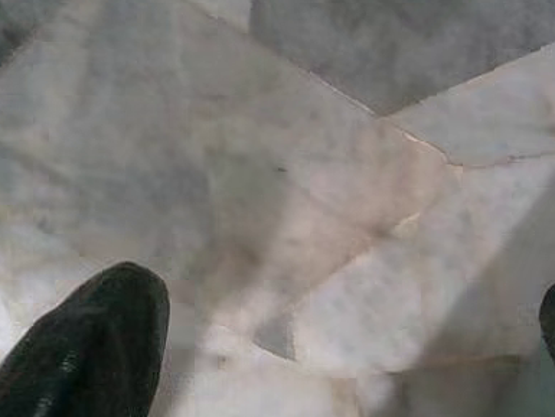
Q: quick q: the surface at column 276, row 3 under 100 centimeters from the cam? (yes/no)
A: yes
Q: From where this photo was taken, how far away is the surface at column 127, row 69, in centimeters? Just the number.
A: 72.7
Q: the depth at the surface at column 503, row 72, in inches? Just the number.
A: 31.9
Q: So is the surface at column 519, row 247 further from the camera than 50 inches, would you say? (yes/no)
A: no
